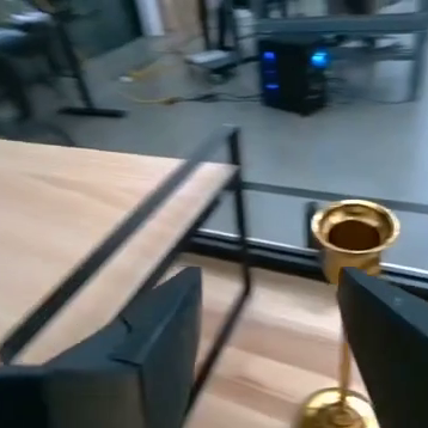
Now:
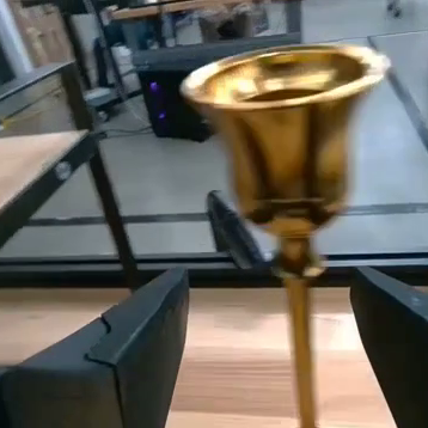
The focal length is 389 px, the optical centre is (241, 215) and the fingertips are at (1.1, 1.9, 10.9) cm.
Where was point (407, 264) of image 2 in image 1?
out of view
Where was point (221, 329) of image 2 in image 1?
[298, 309]
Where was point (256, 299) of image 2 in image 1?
[328, 292]
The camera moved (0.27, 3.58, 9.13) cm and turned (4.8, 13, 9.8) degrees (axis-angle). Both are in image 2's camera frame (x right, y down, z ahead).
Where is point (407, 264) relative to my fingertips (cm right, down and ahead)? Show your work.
Same point in image 1: out of view, so can't triangulate
Estimated depth ~ 26.6 cm
Right of the camera = (x - centre x) * depth / focal length = (407 - 241) * 26.6 / 389 = 11.4 cm
Down from the camera = (y - centre y) * depth / focal length = (264 - 215) * 26.6 / 389 = 3.4 cm
Offset = (right, down, depth) - fingertips = (11.4, 3.4, 26.6) - (1.1, 1.9, 10.9) = (10.3, 1.5, 15.7) cm
Between the fingers? no
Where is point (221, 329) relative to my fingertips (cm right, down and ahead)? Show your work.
Same point in image 1: (298, 309)
Lens distortion: small
Without the rotation = (298, 309) rotated by (-4.8, -13, -9.8) degrees = (228, 339)
Parallax in y = 339 - 329 = 10 px
Pixels from centre = 339 - 215 = 124 px
Depth = (focal length * move down - pixels from centre * move ahead) / parallax = (389 * 3.58 - 124 * 9.13) / 10 = (1392.62 - 1132.12) / 10 = 260.5 / 10 = 26.1 cm
Right of the camera = (x - centre x) * depth / focal length = (221 - 241) * 26.1 / 389 = -1.3 cm
Down from the camera = (y - centre y) * depth / focal length = (329 - 215) * 26.1 / 389 = 7.6 cm
Offset = (right, down, depth) - fingertips = (-1.3, 7.6, 26.1) - (1.1, 1.9, 10.9) = (-2.4, 5.7, 15.2) cm
Between the fingers? no
